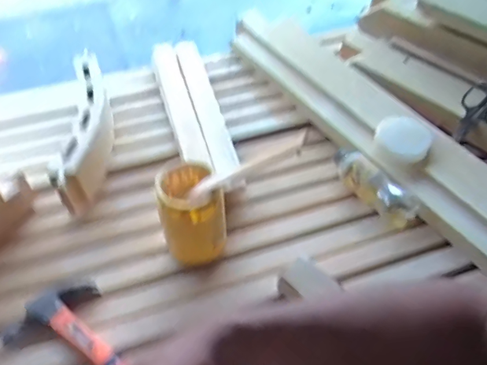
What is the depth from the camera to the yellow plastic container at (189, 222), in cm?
65.2
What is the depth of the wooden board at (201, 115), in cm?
84.3
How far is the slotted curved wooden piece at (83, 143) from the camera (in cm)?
77.4
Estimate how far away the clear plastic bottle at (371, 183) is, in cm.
73.4
